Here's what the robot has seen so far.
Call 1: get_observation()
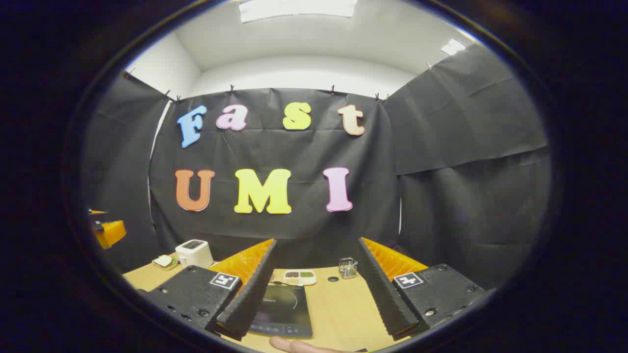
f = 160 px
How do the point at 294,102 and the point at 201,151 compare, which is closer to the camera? The point at 201,151 is nearer.
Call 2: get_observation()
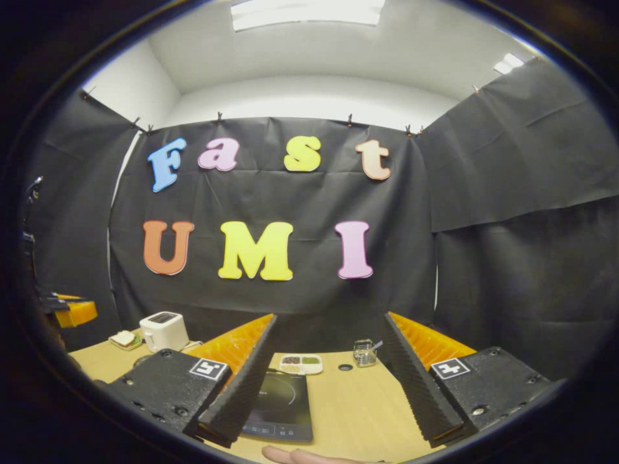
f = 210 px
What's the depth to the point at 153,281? About 82.8 centimetres from the camera.
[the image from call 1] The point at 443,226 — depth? 59.2 centimetres or so.
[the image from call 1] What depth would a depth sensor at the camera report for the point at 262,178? Maybe 97.7 centimetres.
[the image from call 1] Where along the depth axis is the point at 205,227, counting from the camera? The point at 205,227 sits about 81.3 centimetres away.
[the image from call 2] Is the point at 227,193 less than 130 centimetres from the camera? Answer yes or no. yes
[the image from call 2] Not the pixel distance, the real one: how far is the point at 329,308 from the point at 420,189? That's roughly 87.0 centimetres.
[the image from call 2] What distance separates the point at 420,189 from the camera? It's about 102.4 centimetres away.
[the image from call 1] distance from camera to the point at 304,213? I'd say 95.3 centimetres.
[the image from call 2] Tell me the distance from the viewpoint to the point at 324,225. 101.8 centimetres.
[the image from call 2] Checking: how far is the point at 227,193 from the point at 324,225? Just about 55.4 centimetres.
